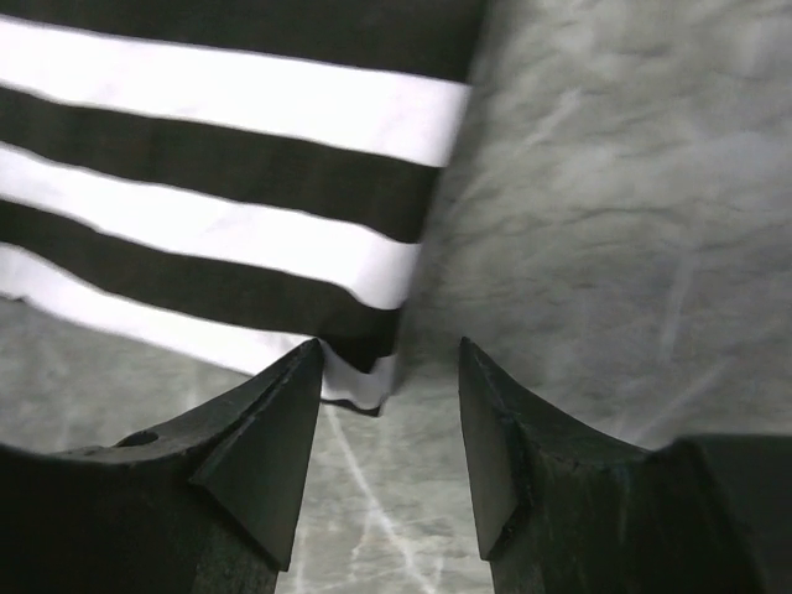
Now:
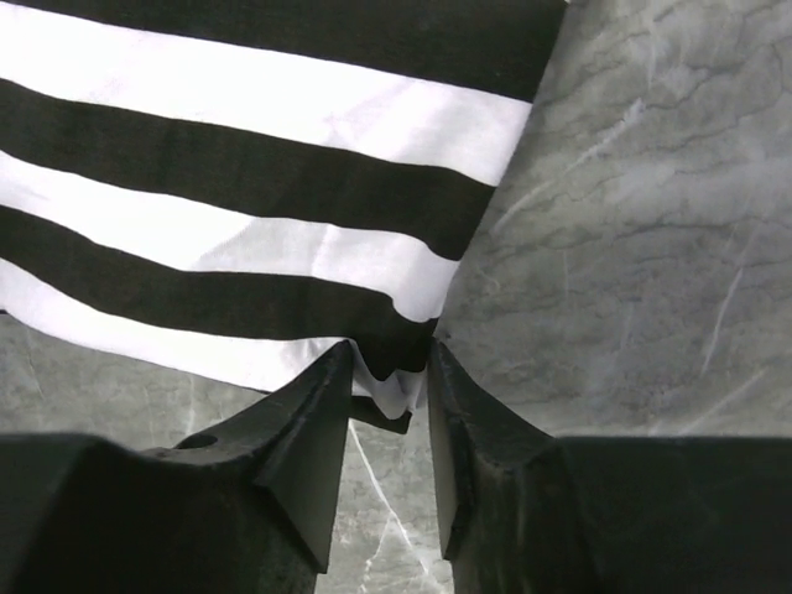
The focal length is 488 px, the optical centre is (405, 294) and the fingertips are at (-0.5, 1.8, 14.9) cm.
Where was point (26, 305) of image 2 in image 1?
[46, 289]
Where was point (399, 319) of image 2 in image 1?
[363, 308]
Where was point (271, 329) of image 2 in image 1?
[245, 317]
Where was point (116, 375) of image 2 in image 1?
[130, 361]
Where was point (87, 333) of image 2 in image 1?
[95, 319]
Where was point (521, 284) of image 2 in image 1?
[477, 271]
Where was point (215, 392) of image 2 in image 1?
[212, 378]
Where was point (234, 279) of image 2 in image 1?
[215, 264]
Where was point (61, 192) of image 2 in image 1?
[73, 185]
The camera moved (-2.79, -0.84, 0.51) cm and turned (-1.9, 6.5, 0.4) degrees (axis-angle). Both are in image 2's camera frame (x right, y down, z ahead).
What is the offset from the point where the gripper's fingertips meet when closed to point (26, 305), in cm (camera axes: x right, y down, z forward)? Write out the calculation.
Match in image 1: (46, 289)
Lens distortion: small
Corrected for the turn = (46, 289) rotated by (1.9, -6.5, -0.4) degrees = (-48, 274)
Disparity in x = -48 - 26 = -74 px
Pixels from centre = -48 - 405 = -453 px
Depth = (focal length * move right - pixels from centre * move ahead) / disparity = (488 * (-2.79) - (-453) * 0.51) / (-74) = (-1361.52 - (-231.03)) / (-74) = -1130.49 / (-74) = 15.3 cm
Right of the camera: about -12.1 cm
Down from the camera: about 0.3 cm
From the fingertips = (right, down, depth) - fingertips = (-12.1, 0.3, 15.3) - (-0.5, 1.8, 14.9) = (-11.6, -1.5, 0.4) cm
Would the fingertips close on that exact spot? no
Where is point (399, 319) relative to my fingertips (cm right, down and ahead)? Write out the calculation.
Match in image 1: (363, 308)
Lens distortion: small
Corrected for the turn = (363, 308) rotated by (1.9, -6.5, -0.4) degrees = (307, 292)
Disparity in x = 307 - 399 = -92 px
Pixels from centre = 307 - 405 = -98 px
Depth = (focal length * move right - pixels from centre * move ahead) / disparity = (488 * (-2.79) - (-98) * 0.51) / (-92) = (-1361.52 - (-49.98)) / (-92) = -1311.54 / (-92) = 14.3 cm
Right of the camera = (x - centre x) * depth / focal length = (399 - 405) * 14.3 / 488 = -0.2 cm
Down from the camera = (y - centre y) * depth / focal length = (319 - 294) * 14.3 / 488 = 0.7 cm
From the fingertips = (right, down, depth) - fingertips = (-0.2, 0.7, 14.3) - (-0.5, 1.8, 14.9) = (0.3, -1.1, -0.6) cm
Would the fingertips close on that exact spot? maybe
